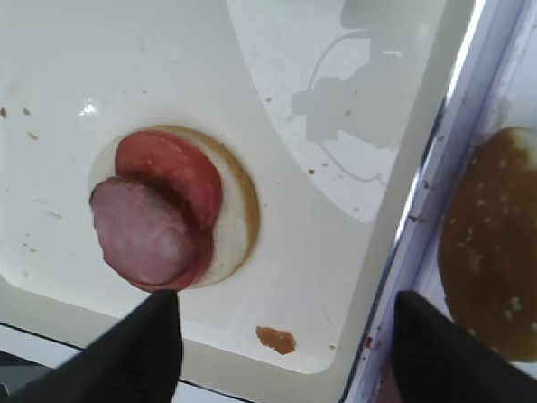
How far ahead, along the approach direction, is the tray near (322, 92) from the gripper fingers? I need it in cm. 11.2cm.
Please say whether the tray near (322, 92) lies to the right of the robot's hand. Yes.
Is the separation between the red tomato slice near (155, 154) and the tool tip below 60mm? No.
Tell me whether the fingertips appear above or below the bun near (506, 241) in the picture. Below.
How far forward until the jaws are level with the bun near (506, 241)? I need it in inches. 1.0in.
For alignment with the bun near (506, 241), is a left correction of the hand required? No.
